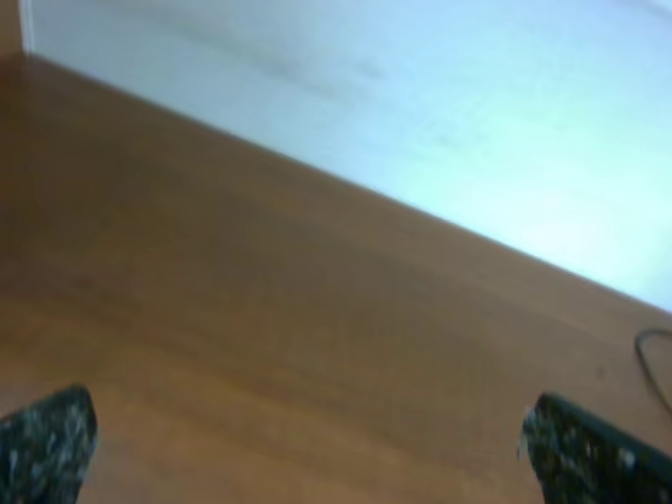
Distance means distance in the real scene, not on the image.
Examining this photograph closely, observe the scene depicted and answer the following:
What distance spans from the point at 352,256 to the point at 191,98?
14.47 inches

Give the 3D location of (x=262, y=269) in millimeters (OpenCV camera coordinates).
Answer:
(-82, 19, 504)

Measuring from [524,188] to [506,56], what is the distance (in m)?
0.196

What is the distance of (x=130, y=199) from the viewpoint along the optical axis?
51.5cm

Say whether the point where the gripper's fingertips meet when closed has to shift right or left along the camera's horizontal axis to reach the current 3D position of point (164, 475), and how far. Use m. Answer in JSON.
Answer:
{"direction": "left", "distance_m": 0.117}

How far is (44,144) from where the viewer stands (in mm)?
535

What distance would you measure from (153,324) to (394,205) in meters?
0.427

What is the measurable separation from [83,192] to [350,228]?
12.98 inches

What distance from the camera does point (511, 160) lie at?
67.1 centimetres

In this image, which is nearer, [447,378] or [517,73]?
[447,378]

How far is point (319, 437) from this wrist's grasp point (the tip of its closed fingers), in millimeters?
308

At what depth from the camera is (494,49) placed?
0.592 metres

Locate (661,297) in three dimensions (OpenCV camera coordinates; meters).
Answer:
(0.534, 0.075, 0.757)

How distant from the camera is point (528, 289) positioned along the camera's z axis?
667mm

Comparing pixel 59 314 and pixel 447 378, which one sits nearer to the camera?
pixel 59 314

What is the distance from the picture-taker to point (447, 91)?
0.632 m

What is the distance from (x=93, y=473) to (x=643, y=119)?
728 millimetres

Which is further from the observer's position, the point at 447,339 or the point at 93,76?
the point at 93,76

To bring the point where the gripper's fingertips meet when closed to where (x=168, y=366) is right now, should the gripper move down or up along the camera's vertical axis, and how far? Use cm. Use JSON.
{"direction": "down", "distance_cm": 6.2}

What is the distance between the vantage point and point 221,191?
589mm

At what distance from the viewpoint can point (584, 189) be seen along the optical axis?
67.6 centimetres

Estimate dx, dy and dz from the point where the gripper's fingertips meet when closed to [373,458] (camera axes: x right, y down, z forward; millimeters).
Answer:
(35, 139, 286)

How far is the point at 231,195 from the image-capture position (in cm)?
58.8

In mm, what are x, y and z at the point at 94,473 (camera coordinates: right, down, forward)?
(-164, 150, 299)

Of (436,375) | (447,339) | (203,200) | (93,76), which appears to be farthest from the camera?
(93,76)

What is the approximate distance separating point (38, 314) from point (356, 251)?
0.356m

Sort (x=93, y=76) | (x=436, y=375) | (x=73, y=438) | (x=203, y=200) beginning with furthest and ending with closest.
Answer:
(x=93, y=76)
(x=203, y=200)
(x=436, y=375)
(x=73, y=438)
